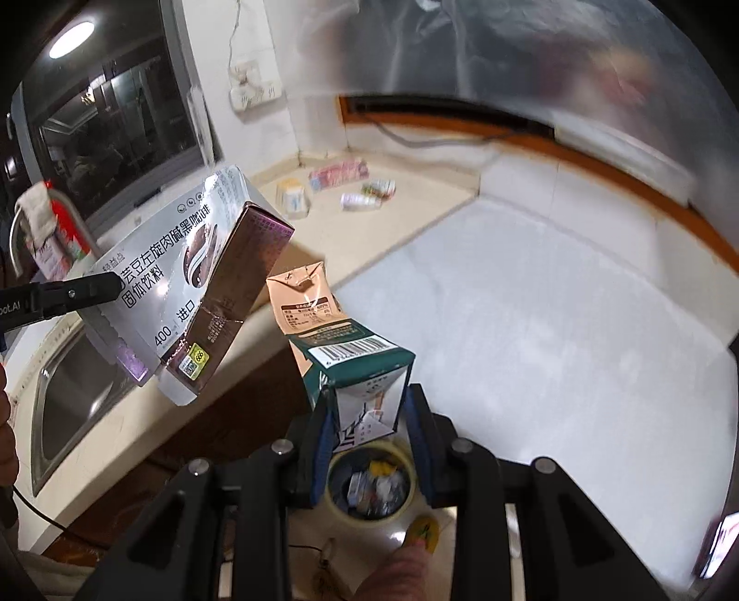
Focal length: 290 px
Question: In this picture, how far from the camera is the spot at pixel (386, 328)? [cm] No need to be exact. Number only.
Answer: 30

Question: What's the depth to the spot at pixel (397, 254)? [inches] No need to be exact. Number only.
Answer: 15

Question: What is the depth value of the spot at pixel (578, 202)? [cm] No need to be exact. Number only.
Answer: 33

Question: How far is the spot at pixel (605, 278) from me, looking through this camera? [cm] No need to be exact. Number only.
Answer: 30

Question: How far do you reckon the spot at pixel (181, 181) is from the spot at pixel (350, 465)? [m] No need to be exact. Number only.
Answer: 0.94

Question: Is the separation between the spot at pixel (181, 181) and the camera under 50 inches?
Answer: yes

